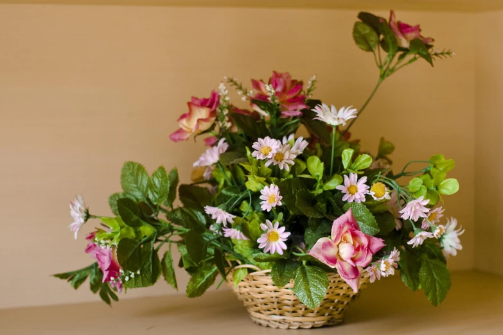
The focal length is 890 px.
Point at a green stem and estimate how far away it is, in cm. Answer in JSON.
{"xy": [364, 104], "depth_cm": 133.8}
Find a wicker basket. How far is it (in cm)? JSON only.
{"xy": [288, 303], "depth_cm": 113.3}
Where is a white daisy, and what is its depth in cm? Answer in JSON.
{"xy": [334, 114], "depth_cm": 109.7}
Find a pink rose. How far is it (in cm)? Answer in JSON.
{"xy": [347, 249], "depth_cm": 103.8}
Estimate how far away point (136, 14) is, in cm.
134.3
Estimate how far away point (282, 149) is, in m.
1.101
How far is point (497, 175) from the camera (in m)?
1.438
